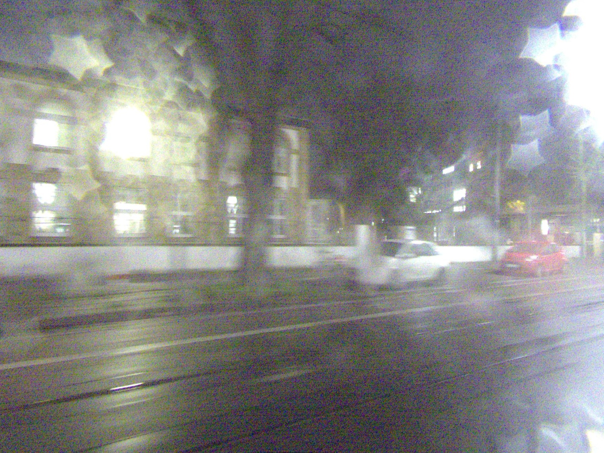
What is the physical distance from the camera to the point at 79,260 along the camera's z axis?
1099 centimetres

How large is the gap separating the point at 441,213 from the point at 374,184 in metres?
10.6

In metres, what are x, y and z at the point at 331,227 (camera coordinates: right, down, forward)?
(1.36, 0.03, 17.16)

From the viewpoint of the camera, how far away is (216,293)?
8.68m

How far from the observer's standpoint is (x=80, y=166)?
53.2ft

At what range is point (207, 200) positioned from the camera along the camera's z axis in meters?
19.2

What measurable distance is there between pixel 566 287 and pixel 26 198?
20.0 meters

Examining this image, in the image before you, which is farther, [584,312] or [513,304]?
[513,304]

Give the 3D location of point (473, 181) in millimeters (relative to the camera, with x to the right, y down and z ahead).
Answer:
(14182, -3566, 31282)

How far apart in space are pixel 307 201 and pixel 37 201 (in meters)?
16.4

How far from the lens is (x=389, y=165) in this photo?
952 inches

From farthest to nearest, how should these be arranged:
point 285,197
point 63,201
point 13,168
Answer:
point 285,197 > point 63,201 > point 13,168

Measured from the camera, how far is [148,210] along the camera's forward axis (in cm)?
1773

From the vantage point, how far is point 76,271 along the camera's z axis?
35.9 feet

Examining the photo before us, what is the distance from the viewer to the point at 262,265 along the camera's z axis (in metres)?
9.57

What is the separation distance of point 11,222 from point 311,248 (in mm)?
12338

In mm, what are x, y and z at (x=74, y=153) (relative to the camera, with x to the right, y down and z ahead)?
(-9983, -3065, 16087)

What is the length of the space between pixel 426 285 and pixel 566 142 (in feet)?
45.6

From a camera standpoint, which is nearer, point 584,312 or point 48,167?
point 584,312

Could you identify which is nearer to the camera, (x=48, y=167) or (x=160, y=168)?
(x=48, y=167)

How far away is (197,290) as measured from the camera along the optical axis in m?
9.16

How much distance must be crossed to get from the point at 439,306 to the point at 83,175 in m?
15.6

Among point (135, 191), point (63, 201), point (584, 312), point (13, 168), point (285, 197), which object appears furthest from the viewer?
point (285, 197)
